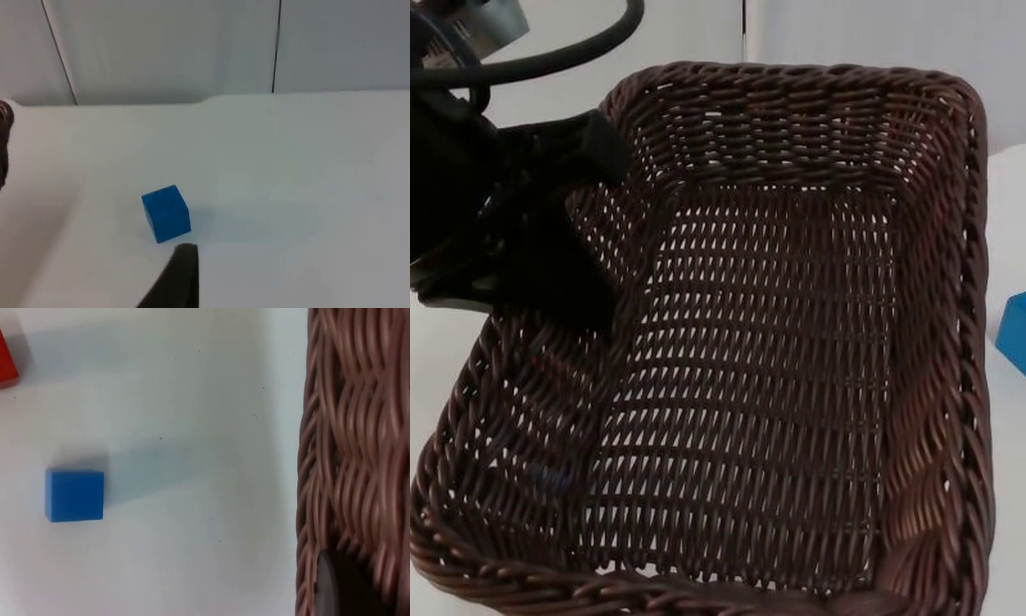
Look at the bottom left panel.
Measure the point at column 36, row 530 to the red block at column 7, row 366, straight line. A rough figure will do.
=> 0.10 metres
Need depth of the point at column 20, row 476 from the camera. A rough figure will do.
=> 0.24 metres
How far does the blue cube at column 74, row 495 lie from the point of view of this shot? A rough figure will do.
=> 0.22 metres
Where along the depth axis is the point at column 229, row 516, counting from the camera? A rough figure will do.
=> 0.31 metres
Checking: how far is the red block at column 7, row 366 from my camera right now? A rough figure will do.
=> 0.21 metres
